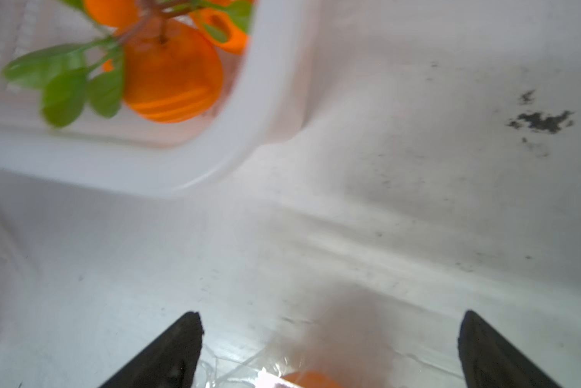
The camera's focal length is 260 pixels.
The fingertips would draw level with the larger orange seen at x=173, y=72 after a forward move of 8.8cm.
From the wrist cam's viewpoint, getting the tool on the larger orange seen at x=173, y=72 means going up.
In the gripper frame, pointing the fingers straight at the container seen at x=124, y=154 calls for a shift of 6.3cm to the left and 5.8cm up.
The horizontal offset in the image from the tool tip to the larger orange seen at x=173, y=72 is 8.7cm to the left.
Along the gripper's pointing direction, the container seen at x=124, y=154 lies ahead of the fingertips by 1.0cm.
